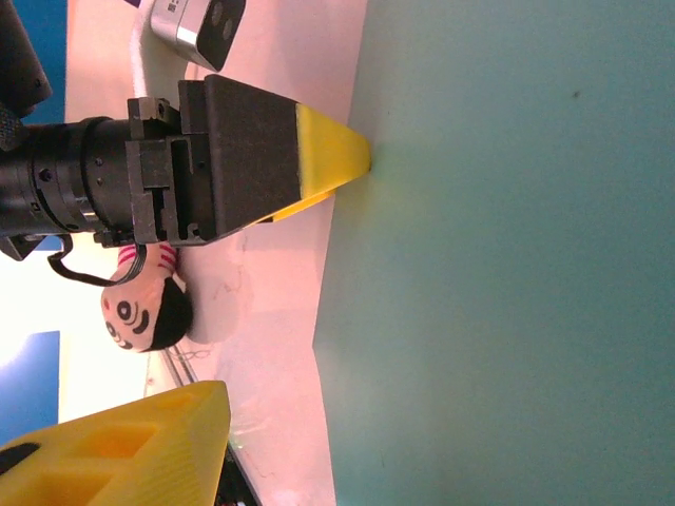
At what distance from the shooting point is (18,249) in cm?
21.8

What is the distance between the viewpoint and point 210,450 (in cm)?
8.2

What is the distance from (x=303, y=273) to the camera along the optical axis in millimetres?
303

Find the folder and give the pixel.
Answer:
(506,265)

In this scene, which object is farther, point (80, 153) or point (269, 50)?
point (269, 50)

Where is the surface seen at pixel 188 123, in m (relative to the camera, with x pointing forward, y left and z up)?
(0.154, 0.055, 0.048)

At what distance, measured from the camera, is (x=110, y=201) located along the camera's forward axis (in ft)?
0.629

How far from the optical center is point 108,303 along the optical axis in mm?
468

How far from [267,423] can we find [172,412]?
300 millimetres

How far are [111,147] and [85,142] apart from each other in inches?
0.54

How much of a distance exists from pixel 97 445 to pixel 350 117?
0.209 meters

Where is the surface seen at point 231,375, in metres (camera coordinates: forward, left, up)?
(0.413, 0.104, -0.123)

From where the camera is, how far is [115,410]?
74mm

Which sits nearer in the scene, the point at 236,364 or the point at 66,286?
the point at 236,364

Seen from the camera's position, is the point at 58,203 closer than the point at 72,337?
Yes

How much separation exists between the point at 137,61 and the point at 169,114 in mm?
29

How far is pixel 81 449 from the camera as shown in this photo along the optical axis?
6.5 centimetres

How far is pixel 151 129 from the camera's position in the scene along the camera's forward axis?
0.171 m
